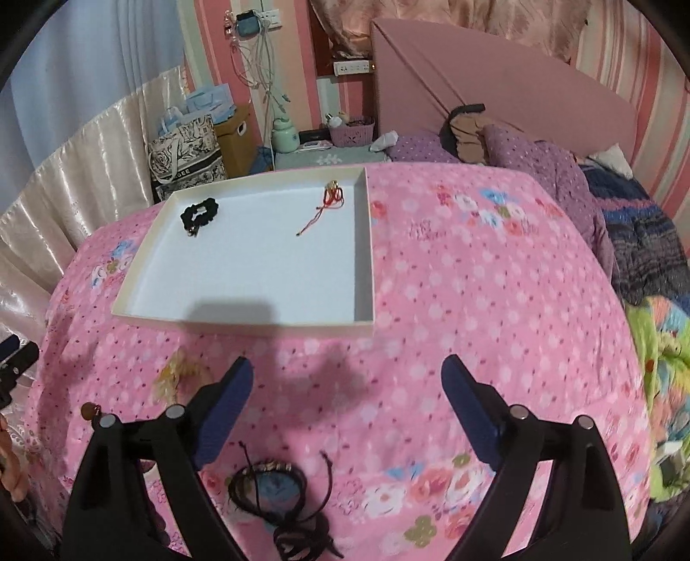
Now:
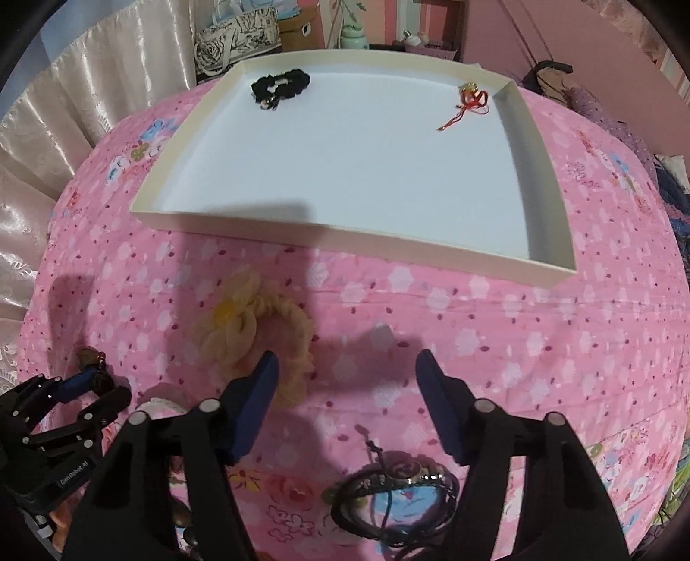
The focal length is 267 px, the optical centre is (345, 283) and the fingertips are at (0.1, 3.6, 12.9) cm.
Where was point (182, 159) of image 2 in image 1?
[141, 274]
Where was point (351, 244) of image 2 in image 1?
[228, 330]
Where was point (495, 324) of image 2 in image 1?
[323, 369]
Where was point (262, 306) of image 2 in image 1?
[185, 369]
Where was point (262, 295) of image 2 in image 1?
[185, 363]
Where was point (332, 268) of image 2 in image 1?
[223, 344]
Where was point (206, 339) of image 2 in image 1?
[159, 390]
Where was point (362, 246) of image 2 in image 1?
[233, 330]
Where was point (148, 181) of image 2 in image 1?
[122, 292]
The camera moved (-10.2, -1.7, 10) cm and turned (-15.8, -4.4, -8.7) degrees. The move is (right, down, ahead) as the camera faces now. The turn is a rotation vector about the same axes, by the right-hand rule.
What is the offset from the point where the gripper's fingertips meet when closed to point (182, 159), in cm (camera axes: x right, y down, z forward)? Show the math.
In image 1: (141, 274)
Lens distortion: too large to triangulate
Depth by eye ≈ 20.2 cm
Right of the camera ≈ -15.9 cm
Down from the camera ≈ -12.0 cm
Offset = (right, down, depth) - fingertips = (-15.9, -12.0, 20.2) - (0.1, 3.6, 12.9) = (-16.0, -15.6, 7.3) cm
Between the fingers? no
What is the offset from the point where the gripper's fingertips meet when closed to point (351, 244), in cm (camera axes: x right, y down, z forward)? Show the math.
In image 1: (228, 330)
Lens distortion: too large to triangulate
Depth by eye ≈ 15.4 cm
Right of the camera = (x - centre x) * depth / focal length = (351 - 345) * 15.4 / 267 = 0.3 cm
Down from the camera = (y - centre y) * depth / focal length = (244 - 283) * 15.4 / 267 = -2.2 cm
Offset = (right, down, depth) - fingertips = (0.3, -2.2, 15.4) - (0.1, 3.6, 12.9) = (0.2, -5.8, 2.5) cm
Between the fingers? no
